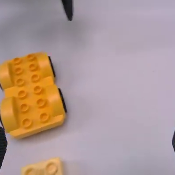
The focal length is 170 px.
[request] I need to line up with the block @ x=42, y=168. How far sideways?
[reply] 36 millimetres left or so.
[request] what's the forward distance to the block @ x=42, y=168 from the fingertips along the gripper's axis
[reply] Estimated 19 millimetres.
